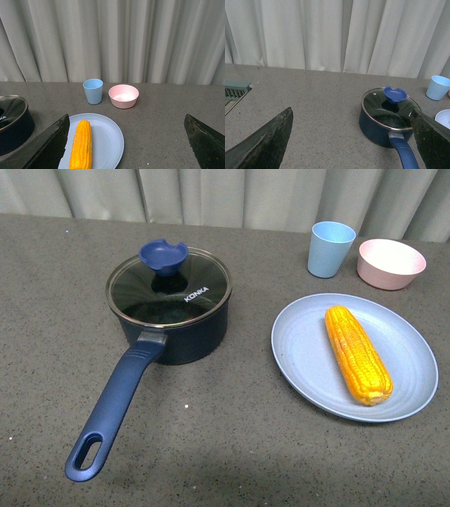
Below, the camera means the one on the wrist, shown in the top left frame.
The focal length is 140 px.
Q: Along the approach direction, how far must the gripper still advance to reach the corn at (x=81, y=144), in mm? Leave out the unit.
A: 151
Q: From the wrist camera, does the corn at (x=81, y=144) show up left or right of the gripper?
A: left
